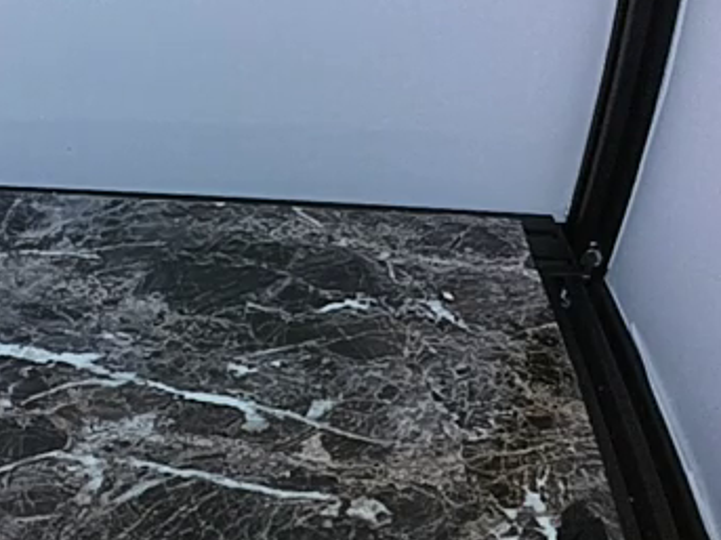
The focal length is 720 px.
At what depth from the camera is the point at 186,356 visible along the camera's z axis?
32.6cm

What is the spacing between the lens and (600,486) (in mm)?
288

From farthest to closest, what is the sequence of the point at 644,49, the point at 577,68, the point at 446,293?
1. the point at 577,68
2. the point at 644,49
3. the point at 446,293

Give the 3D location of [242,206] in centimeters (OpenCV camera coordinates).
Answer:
(-7.2, -3.8, 43.3)

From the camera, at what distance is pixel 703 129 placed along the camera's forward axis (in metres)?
0.380

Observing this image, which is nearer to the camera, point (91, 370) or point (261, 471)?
point (261, 471)

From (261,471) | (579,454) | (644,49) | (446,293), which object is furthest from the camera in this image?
(644,49)

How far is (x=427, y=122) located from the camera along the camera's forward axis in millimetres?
454

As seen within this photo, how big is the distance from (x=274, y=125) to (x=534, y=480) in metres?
0.273

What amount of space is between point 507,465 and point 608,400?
0.085 meters

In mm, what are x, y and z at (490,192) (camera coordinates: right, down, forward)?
(90, -52, 487)

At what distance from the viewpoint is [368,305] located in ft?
1.219

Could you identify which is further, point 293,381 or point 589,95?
point 589,95

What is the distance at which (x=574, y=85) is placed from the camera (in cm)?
44.5

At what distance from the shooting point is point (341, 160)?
46.6 centimetres

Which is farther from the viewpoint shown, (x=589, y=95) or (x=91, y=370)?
(x=589, y=95)

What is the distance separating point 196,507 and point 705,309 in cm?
28.0

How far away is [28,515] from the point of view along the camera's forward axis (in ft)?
0.800

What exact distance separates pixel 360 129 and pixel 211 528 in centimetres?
28.0

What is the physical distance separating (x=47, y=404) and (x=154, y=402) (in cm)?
4.8

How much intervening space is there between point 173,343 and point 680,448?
10.86 inches

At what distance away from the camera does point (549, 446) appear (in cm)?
30.4

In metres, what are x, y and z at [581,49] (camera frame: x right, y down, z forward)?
(0.144, -0.136, 0.431)
